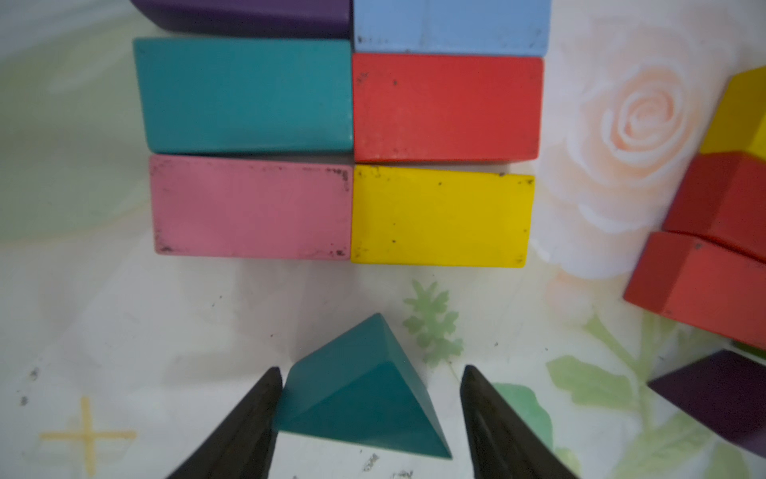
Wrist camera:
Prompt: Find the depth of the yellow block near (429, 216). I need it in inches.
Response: 3.4 inches, roughly.

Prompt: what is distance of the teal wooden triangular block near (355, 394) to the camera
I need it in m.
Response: 0.075 metres from the camera.

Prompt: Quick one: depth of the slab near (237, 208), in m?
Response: 0.082 metres or so.

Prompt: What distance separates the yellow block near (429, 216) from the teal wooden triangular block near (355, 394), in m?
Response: It's about 0.054 metres.

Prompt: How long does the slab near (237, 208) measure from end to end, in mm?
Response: Estimated 59 millimetres.

